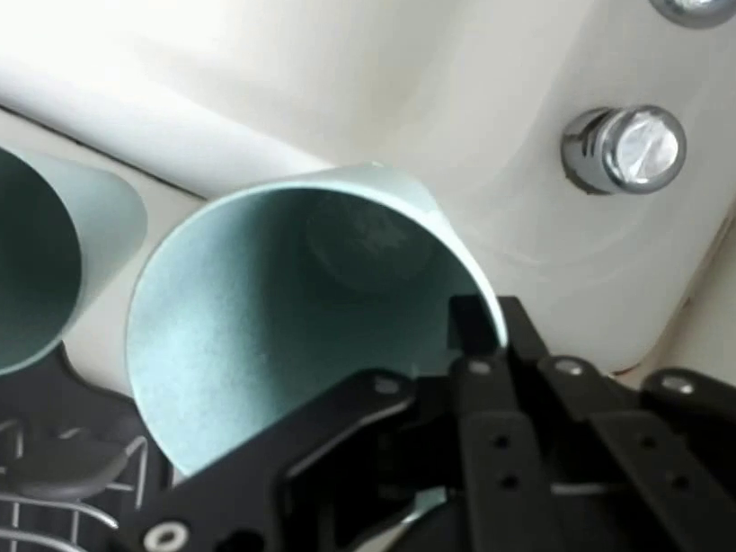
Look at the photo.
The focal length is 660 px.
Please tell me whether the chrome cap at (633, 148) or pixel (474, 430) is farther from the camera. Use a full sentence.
For the chrome cap at (633, 148) versus pixel (474, 430), the deeper object is the chrome cap at (633, 148).
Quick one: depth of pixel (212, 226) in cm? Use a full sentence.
The range from the camera to pixel (212, 226) is 16.7 cm.
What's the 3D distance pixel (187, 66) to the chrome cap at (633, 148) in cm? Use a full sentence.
As the crow flies, pixel (187, 66) to the chrome cap at (633, 148) is 35.3 cm.
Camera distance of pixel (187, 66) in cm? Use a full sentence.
Looking through the camera, pixel (187, 66) is about 51.1 cm away.
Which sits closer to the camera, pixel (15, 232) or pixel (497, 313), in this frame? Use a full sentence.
Of pixel (15, 232) and pixel (497, 313), nearest the camera position is pixel (497, 313).
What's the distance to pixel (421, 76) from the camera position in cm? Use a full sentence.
Pixel (421, 76) sits 51.9 cm from the camera.
